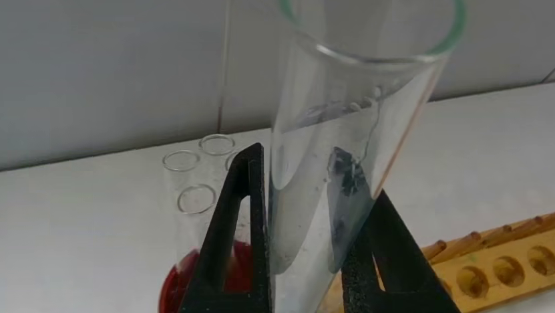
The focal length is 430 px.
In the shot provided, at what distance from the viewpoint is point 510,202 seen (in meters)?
0.431

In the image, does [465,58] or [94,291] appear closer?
[94,291]

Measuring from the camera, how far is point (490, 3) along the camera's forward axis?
0.381 metres

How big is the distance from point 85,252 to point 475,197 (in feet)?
1.188

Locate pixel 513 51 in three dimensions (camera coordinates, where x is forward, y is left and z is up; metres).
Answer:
(0.458, -0.244, 0.108)

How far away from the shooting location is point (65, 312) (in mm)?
313

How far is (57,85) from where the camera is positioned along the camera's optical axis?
1.022 ft

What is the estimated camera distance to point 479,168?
0.447 m

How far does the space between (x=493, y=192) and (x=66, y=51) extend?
40.1cm

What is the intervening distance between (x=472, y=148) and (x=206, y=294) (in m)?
0.438

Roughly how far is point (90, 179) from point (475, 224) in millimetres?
357

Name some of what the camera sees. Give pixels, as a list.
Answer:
- emptied clear tube [344,156]

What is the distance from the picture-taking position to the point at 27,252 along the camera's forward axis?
13.06 inches

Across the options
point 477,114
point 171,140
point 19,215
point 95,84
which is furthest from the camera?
point 477,114

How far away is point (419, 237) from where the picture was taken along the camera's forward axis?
1.293 feet

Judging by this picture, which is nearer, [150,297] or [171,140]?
[150,297]

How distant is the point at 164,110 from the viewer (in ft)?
1.219

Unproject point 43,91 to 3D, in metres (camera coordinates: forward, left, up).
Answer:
(0.312, 0.173, 0.048)
